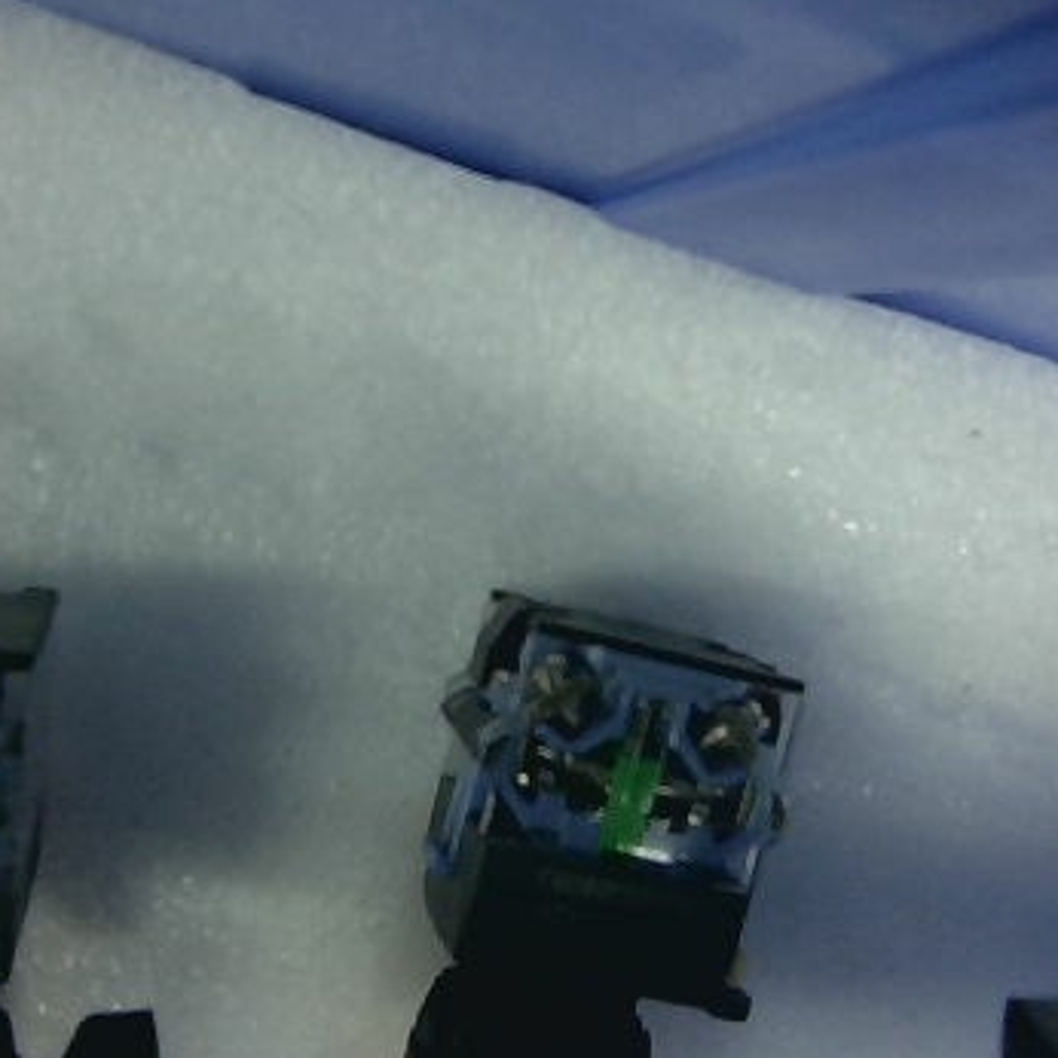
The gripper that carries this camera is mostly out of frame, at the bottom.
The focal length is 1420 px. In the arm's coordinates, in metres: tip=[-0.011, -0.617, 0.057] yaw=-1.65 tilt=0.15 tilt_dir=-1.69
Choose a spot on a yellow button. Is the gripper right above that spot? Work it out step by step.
Yellow button: pixel (582, 866)
Where the gripper would land: (568, 1041)
Gap right in the picture: about 0.001 m
Gap up in the picture: about 0.021 m
Picture right, in the arm's axes = (cos(yaw), sin(yaw)) = (cos(-1.65), sin(-1.65)) = (-0.079, -0.997)
Picture up, in the arm's axes = (-sin(yaw), cos(yaw)) = (0.997, -0.079)
Move = gap right * picture right + gap up * picture up = 0.001 * (-0.079, -0.997) + 0.021 * (0.997, -0.079) = (0.021, -0.003) m
Goal = tip + move = (-0.011, -0.617) + (0.021, -0.003) = (0.010, -0.620) m
Distance to move = sqrt(0.021^2 + (-0.003)^2) = 0.021 m
Lined up (within 0.02 m)? 0.021 >= 0.02, so no
